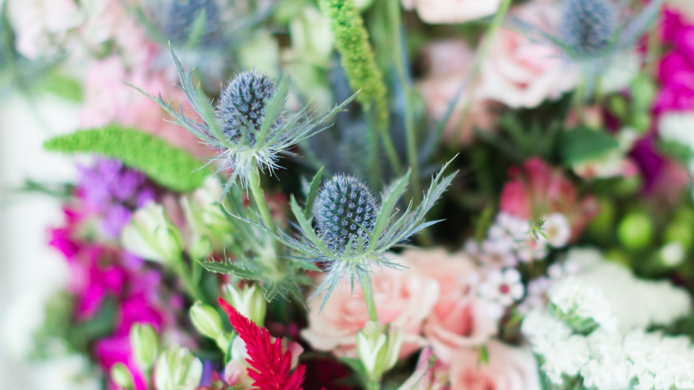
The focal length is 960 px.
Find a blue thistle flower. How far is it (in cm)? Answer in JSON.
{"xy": [244, 123], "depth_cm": 26.7}
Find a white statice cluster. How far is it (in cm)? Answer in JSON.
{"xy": [625, 340], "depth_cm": 30.3}
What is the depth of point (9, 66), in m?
0.346
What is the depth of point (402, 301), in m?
0.315
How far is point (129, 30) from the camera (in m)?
0.346
